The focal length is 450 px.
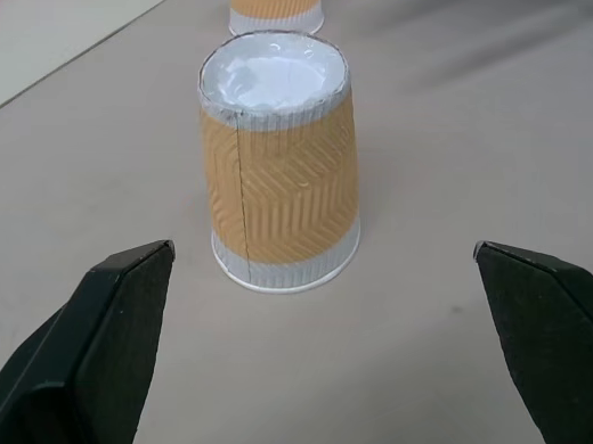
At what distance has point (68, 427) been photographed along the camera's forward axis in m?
0.060

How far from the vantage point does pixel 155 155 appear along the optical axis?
25.2cm

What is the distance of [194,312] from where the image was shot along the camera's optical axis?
186 millimetres

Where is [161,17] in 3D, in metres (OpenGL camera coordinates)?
(-0.109, 0.166, -0.364)

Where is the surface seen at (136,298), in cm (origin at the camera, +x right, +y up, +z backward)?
(-2.8, -1.4, -7.9)

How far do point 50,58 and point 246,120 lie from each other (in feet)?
0.871

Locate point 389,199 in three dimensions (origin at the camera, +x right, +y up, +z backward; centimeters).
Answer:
(4.5, 1.1, -22.2)

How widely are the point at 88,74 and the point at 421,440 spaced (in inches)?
12.01

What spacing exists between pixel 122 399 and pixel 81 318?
0.016 meters

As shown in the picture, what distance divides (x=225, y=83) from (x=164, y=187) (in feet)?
0.322

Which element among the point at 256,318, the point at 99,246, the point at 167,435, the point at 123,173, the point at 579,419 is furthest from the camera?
the point at 123,173

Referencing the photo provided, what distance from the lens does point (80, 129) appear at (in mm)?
272

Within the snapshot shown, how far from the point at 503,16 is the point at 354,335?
285 millimetres

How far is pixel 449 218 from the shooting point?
0.212m

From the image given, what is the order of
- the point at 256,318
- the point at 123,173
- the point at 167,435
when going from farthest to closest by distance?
1. the point at 123,173
2. the point at 256,318
3. the point at 167,435

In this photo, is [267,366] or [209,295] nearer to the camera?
[267,366]

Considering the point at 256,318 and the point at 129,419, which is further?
the point at 256,318

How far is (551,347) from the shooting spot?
77mm

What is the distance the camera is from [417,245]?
20.3cm

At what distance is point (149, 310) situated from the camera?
8.6cm

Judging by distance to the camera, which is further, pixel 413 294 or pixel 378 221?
pixel 378 221

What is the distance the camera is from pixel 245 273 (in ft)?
0.626
